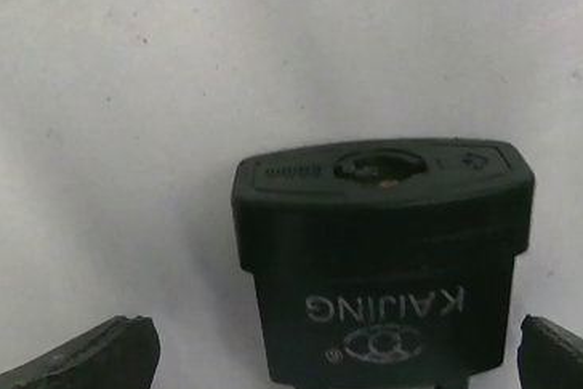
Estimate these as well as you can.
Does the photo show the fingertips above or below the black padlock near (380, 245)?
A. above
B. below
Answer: B
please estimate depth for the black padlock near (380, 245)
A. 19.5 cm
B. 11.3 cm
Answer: B
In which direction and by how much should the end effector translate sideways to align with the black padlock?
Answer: 0.9 cm right
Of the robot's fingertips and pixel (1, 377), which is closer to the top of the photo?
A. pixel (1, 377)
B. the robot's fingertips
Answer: B
